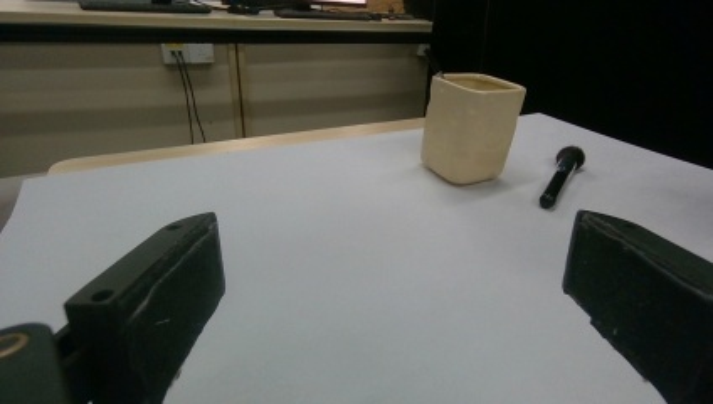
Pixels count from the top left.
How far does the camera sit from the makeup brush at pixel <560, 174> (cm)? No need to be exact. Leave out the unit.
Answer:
43
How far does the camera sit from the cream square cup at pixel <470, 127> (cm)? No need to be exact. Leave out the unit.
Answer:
38
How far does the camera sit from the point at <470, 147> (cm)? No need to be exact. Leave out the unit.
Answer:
39
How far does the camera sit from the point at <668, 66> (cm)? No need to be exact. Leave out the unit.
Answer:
84
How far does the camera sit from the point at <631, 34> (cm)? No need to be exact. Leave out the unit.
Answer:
89
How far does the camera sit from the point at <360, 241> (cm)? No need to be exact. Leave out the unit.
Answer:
31
